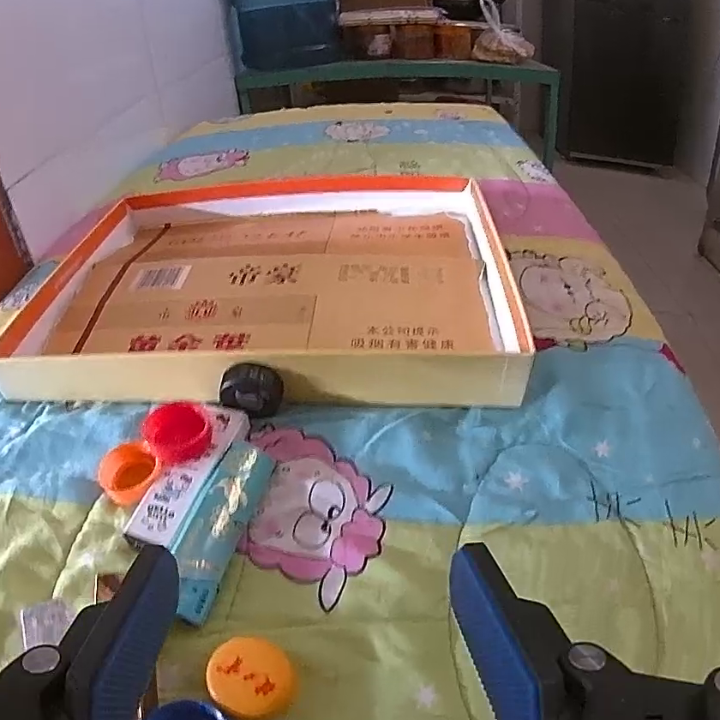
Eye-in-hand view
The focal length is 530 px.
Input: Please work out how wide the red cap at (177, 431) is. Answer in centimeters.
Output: ~3.1 centimeters
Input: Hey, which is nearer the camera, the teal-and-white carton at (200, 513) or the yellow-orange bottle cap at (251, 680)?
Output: the yellow-orange bottle cap
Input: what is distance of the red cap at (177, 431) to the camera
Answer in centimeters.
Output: ~23.0 centimeters
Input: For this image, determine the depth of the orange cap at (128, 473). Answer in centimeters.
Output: ~23.0 centimeters
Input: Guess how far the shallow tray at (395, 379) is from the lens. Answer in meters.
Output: ~0.239 meters
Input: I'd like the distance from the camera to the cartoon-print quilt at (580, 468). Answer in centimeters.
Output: ~21.4 centimeters
